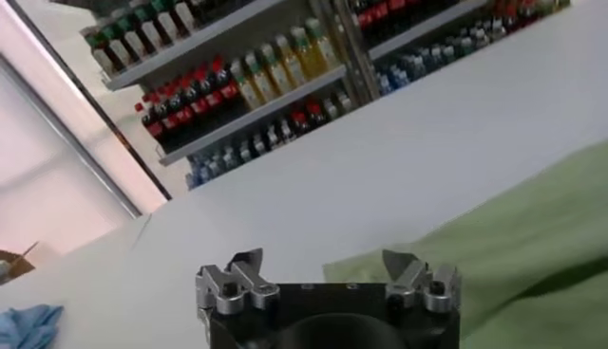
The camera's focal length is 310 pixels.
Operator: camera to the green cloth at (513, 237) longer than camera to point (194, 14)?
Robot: no
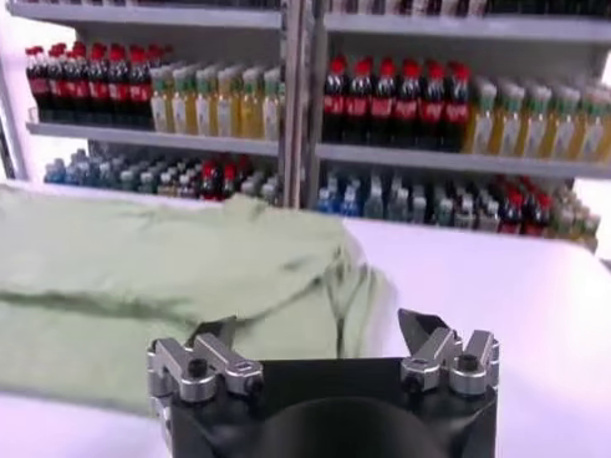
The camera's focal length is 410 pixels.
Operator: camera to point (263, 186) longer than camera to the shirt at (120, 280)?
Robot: yes
